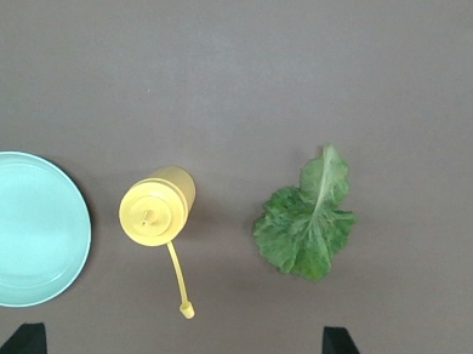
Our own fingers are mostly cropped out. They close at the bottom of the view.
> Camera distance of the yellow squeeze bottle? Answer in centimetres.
About 42.9 centimeters.
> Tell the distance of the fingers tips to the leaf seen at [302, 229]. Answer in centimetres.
About 43.5 centimeters.
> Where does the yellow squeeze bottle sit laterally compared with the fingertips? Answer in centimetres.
4.4 centimeters to the left.
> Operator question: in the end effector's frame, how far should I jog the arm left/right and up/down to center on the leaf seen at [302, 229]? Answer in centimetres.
11.7 centimeters to the right, then 6.5 centimeters down.
